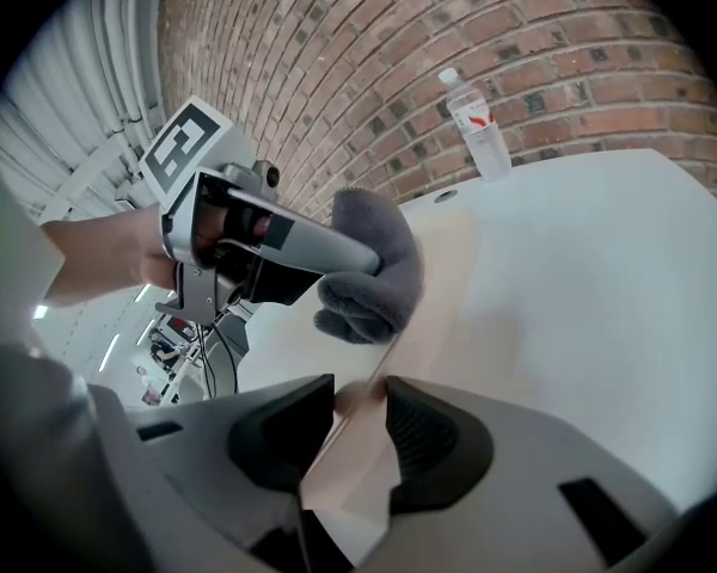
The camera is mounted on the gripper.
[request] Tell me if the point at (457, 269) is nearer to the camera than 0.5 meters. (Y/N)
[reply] Y
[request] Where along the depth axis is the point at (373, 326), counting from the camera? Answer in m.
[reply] 0.116 meters
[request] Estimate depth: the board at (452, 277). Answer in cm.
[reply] 20.3 centimeters
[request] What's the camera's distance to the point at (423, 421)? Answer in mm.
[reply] 64 millimeters
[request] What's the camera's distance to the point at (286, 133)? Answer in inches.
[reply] 21.0 inches
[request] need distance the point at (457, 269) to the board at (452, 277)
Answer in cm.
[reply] 1.5 centimeters
